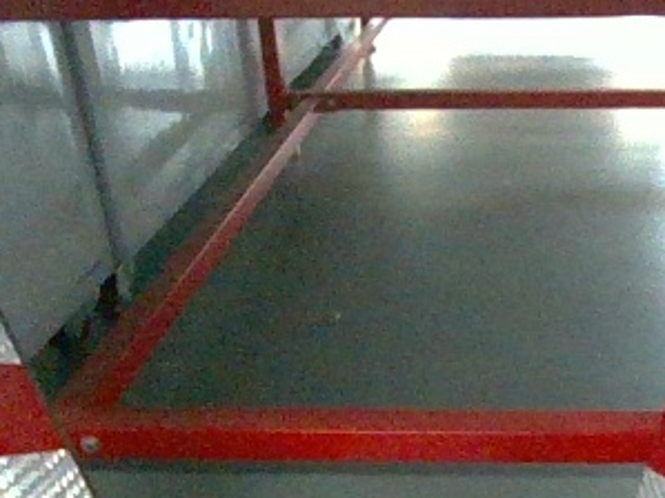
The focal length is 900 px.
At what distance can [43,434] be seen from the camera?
1.928 feet

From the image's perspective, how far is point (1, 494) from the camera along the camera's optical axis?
0.552m

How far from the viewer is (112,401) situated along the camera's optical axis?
41.05 inches

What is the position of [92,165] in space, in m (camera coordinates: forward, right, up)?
(1.382, -0.332, 0.112)

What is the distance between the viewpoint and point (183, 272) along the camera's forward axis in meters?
1.290

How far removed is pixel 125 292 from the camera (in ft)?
4.856

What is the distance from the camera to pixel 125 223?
4.865ft

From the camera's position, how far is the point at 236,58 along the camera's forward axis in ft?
6.829

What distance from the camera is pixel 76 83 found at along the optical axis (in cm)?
133.9

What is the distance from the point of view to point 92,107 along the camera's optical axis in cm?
138.0
